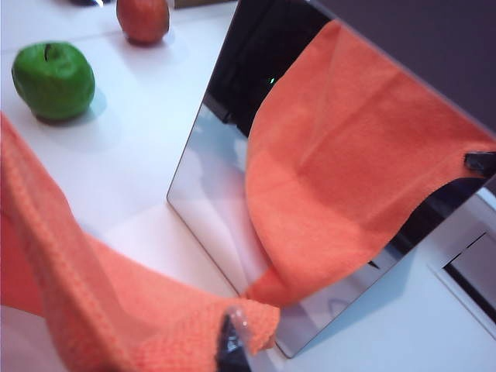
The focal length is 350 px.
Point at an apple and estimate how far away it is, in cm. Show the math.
Pixel: (52, 80)
Opposite edges: (46, 42), (62, 121)
Span in pixels = sqrt((62 - 46)^2 + (121 - 42)^2) = 81 px
Physical span ≈ 8.4 cm
Depth = focal length * physical span / span in pixels = 350 * 8.4 / 81 = 36.3 cm
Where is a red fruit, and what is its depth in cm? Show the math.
Pixel: (143, 18)
Opposite edges: (119, 23), (169, 23)
Span in pixels = 169 - 119 = 50 px
Physical span ≈ 6.8 cm
Depth = focal length * physical span / span in pixels = 350 * 6.8 / 50 = 47.6 cm
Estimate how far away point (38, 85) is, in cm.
35.9
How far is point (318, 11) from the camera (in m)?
0.207
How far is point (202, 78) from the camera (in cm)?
50.7
